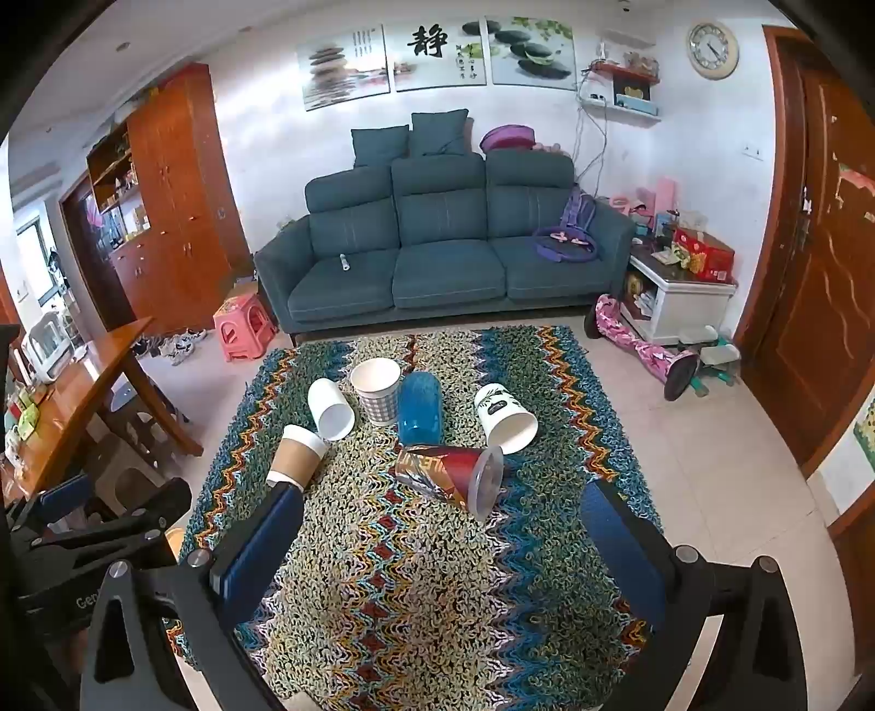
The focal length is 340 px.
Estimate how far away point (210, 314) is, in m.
2.159
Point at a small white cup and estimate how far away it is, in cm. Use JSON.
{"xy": [332, 413], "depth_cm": 46.3}
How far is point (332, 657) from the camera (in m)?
0.257
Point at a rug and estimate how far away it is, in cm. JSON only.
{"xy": [396, 601], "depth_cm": 30.7}
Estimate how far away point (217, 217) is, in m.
1.731
